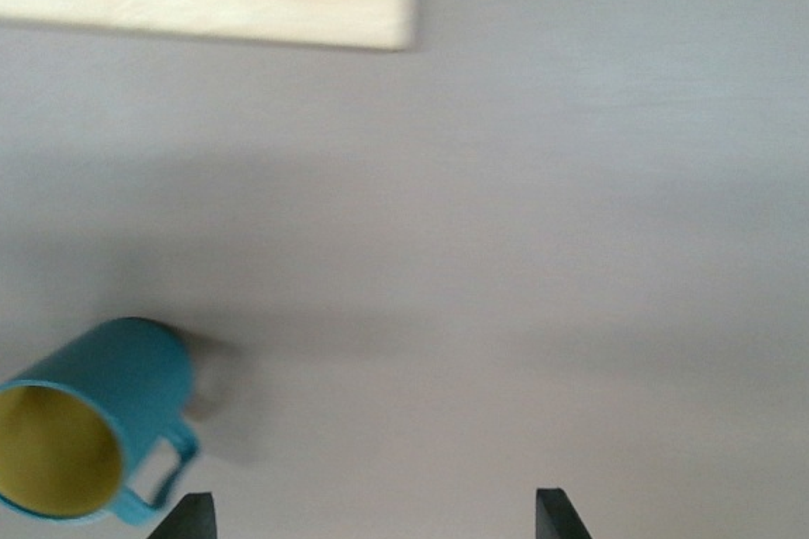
TCP delta to the bamboo cutting board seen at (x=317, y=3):
Left by 0.037 metres; up by 0.199 metres; forward by 0.139 metres.
left or right from the fingertips to the cup:
Left.
TCP advance needed to reach the cup:
0.144 metres.
